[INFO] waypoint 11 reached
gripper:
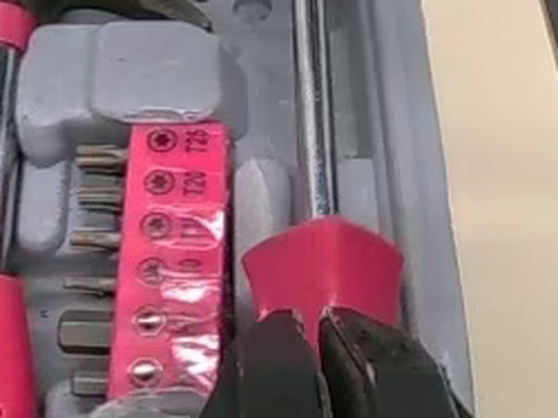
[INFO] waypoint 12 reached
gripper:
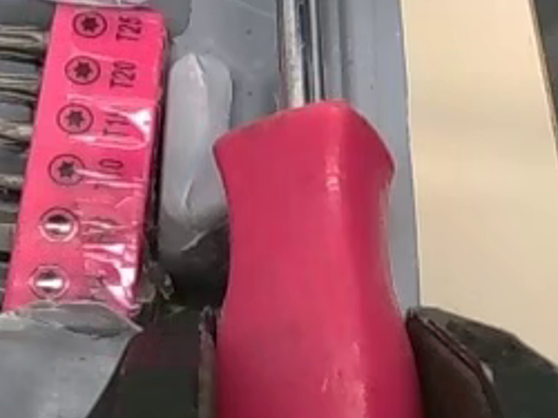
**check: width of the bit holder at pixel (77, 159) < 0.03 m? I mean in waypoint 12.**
Yes.

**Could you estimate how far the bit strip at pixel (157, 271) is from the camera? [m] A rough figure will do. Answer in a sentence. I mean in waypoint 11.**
In camera coordinates, the bit strip at pixel (157, 271) has a depth of 0.13 m.

